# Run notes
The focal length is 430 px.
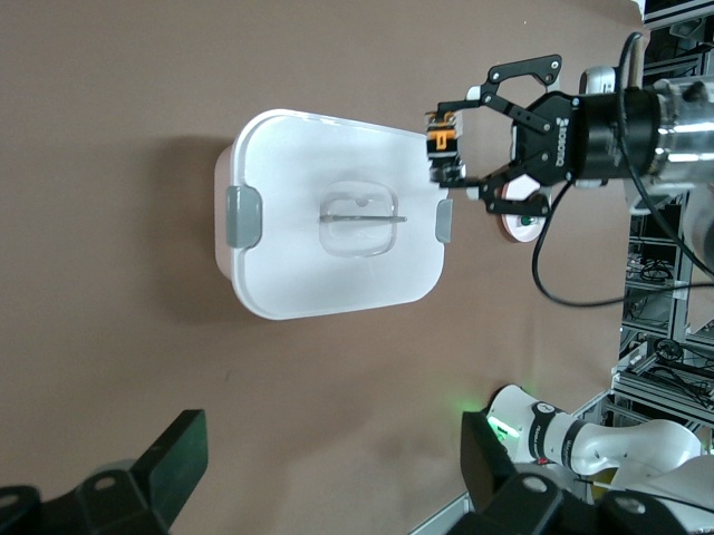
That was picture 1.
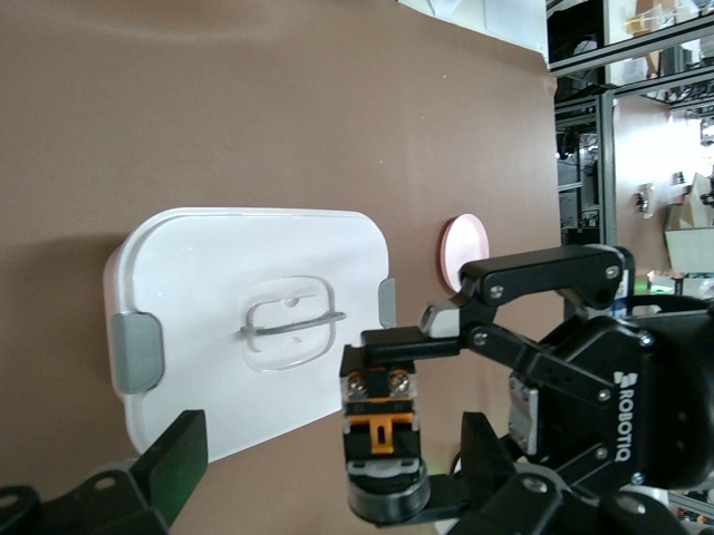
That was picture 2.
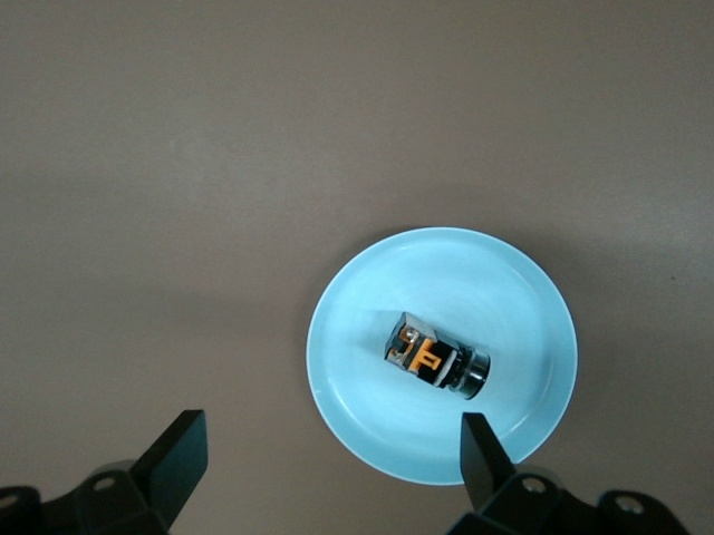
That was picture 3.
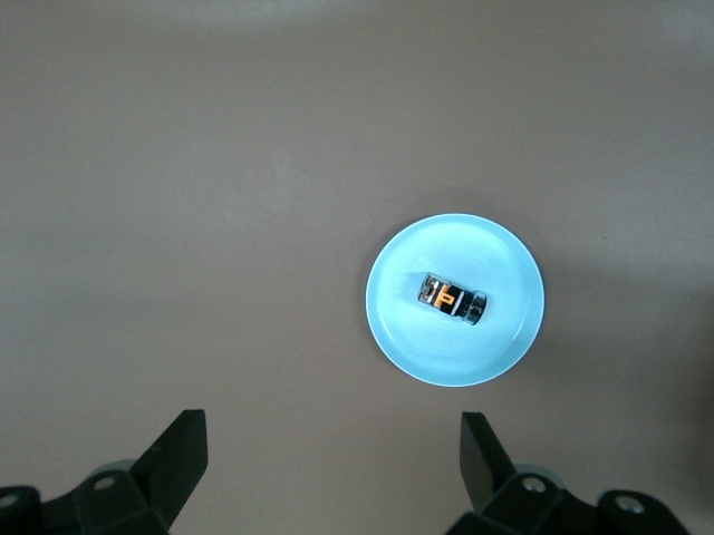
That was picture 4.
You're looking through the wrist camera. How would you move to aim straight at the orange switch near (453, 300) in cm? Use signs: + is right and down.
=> 10.4, -1.0
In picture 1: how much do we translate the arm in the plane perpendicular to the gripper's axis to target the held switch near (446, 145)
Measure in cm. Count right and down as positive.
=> 9.1, -16.1
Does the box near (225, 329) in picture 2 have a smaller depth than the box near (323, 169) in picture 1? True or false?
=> true
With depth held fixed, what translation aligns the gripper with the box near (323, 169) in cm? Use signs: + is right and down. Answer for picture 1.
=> -3.3, -15.3
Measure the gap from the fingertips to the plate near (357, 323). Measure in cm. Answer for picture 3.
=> 15.5
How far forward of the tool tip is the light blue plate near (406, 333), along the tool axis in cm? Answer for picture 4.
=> 31.6
